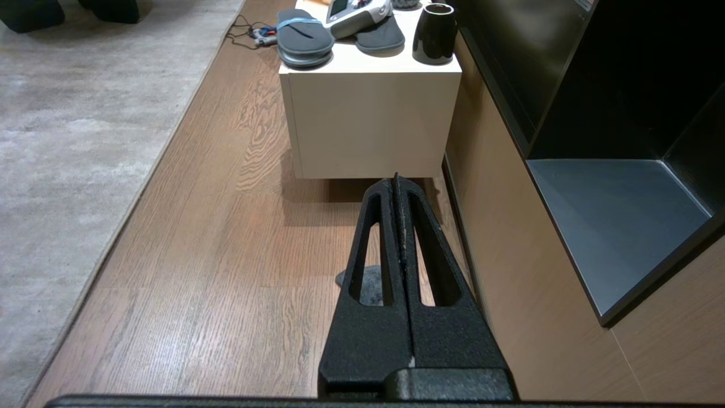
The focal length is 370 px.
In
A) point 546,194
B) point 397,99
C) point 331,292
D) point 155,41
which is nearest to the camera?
point 546,194

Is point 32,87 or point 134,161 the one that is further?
point 32,87

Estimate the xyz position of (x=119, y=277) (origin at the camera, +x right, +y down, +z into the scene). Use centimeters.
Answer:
(-57.6, 18.1, 85.6)

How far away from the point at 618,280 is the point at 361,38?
66.0 centimetres

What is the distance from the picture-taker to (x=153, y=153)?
115.6 centimetres

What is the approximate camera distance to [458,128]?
945mm

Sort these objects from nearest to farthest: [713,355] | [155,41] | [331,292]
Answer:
[713,355] → [331,292] → [155,41]

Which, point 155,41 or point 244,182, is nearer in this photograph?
point 244,182

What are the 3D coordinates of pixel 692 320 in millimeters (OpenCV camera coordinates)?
(280, 100, 296)

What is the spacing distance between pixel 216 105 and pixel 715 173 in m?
1.392

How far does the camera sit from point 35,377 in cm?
69.1

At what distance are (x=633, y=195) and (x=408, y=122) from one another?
1.483ft

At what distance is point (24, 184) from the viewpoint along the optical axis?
1048 mm

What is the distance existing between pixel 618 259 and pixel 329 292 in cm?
57.5

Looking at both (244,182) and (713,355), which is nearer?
(713,355)

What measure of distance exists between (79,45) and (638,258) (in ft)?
7.168

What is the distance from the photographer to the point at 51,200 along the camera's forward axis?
100.9 cm

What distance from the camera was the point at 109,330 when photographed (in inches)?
30.17

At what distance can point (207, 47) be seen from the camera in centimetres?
167.5

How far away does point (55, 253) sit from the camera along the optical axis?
34.82 inches

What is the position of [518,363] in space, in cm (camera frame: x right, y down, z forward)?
(27.3, 28.0, 61.8)

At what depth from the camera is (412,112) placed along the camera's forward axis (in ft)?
2.635

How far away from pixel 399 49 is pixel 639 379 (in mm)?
710
